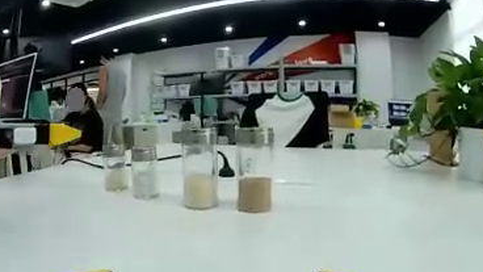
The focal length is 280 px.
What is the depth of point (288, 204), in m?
0.432
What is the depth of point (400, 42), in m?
4.036
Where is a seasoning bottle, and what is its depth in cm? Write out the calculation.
Pixel: (256, 141)
Edges: (238, 170), (272, 170)
Size in pixels = 272 − 238 = 34 px
Physical size ≈ 5.0 cm
Distance = focal length × physical size ÷ size in pixels = 280 × 5.0 ÷ 34 = 41.2 cm
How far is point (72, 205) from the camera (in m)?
0.422
